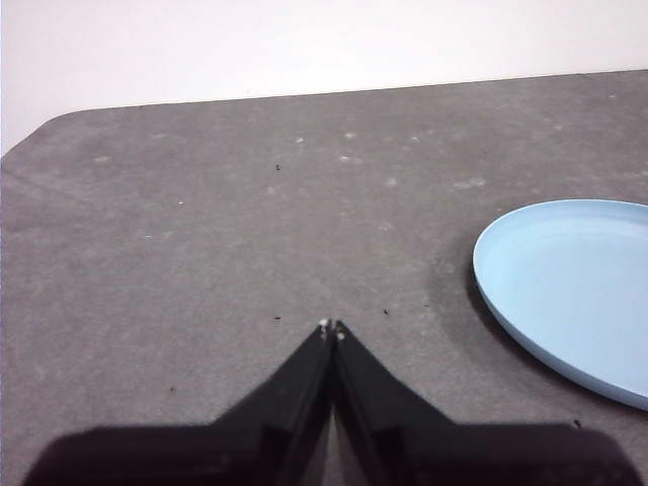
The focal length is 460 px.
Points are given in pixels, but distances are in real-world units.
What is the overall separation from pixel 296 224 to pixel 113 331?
0.17m

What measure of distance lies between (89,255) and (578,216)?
40.3cm

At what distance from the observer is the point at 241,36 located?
702 mm

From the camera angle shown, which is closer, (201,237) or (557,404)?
(557,404)

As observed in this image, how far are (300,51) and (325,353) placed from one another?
69.7 cm

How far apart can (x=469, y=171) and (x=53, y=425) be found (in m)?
0.42

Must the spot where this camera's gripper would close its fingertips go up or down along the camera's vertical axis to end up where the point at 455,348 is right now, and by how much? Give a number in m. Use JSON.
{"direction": "down", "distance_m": 0.038}

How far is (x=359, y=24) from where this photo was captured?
711 millimetres

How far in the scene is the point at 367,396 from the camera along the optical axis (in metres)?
0.09

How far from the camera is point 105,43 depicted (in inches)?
27.02

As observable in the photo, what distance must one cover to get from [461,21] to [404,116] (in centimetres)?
21.5

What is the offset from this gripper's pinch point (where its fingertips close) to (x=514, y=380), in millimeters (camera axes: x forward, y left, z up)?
(130, -104, -51)

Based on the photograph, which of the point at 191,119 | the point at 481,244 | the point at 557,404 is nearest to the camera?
the point at 557,404

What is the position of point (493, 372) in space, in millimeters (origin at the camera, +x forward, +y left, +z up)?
(268, -94, -75)

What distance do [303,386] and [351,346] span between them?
2.3cm

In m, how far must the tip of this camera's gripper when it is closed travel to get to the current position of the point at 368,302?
0.19

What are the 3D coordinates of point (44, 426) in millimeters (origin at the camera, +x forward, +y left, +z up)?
(248, 155, -98)

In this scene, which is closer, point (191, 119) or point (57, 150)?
point (57, 150)

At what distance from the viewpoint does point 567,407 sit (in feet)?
0.81

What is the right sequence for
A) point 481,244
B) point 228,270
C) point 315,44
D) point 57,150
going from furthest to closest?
1. point 315,44
2. point 57,150
3. point 228,270
4. point 481,244

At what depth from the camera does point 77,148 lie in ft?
1.94

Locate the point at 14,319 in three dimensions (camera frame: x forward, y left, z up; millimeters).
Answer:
(320, 220, -53)

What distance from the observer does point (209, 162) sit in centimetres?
53.9

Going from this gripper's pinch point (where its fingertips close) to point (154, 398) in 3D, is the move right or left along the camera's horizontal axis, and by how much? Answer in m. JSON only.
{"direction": "left", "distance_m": 0.100}

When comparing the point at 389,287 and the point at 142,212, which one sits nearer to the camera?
the point at 389,287

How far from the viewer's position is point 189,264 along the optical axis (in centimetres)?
36.8

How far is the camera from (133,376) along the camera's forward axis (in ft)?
0.90
